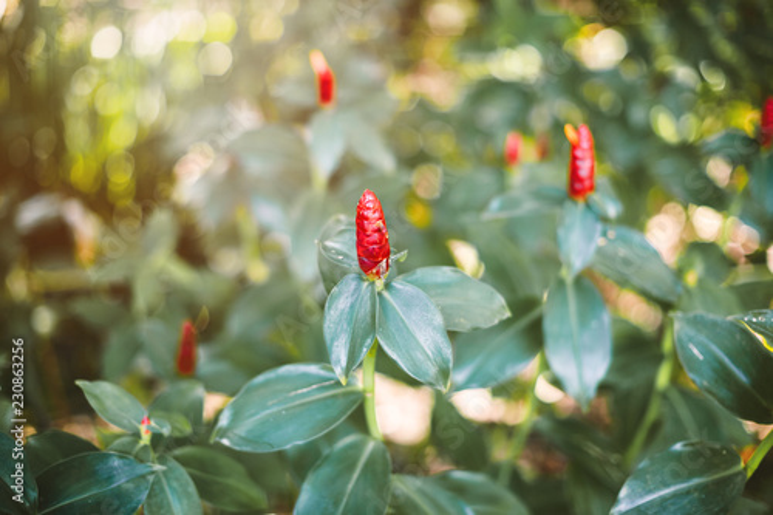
1. Checking: how far is the plant stalk located at [654, 396] from my camera right now?
[A] 130.1cm [B] 190.4cm [C] 88.8cm
[C] 88.8cm
2. Checking: how far is the green leaf located at [285, 409] from my camera right now?
[A] 48.7cm [B] 34.1cm [C] 99.2cm [D] 69.5cm
[D] 69.5cm
3. Checking: how far is the red ginger flower cone located at [371, 237] from my camera right now?
[A] 30.7cm [B] 127.2cm [C] 62.5cm
[C] 62.5cm
4. Checking: how far is the surface at [648, 283] from my camera right now?
[A] 77.8cm [B] 113.0cm
[A] 77.8cm
5. Checking: how far is the surface at [326, 121] from my camera right now?
[A] 50.1cm [B] 97.3cm
[B] 97.3cm
